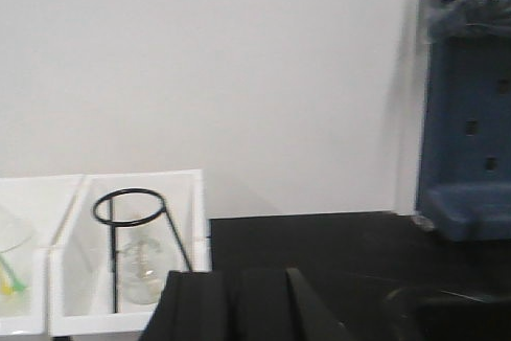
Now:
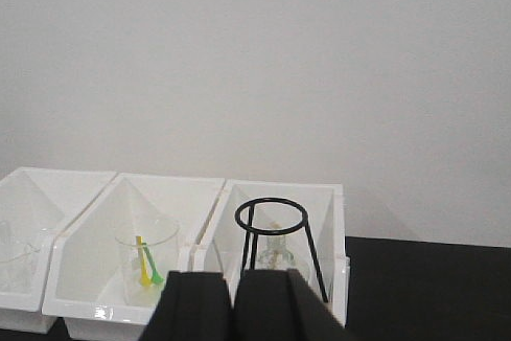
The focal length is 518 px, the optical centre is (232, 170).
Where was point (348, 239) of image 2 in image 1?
[214, 221]
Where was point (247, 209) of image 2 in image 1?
[105, 203]
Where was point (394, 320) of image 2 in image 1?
hidden
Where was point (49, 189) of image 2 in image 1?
out of view
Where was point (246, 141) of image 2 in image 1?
[103, 134]
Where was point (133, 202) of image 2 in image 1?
out of view
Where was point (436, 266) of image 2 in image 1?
[295, 236]
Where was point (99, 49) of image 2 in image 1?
out of view
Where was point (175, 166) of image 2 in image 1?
[29, 166]
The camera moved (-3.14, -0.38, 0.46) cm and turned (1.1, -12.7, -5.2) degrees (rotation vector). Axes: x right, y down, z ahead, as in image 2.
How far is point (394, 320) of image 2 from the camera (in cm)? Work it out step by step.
In image 1: hidden, so can't triangulate
Depth ≈ 59.8 cm
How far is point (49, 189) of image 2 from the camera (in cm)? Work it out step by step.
In image 1: out of view, so can't triangulate
Depth ≈ 76.5 cm
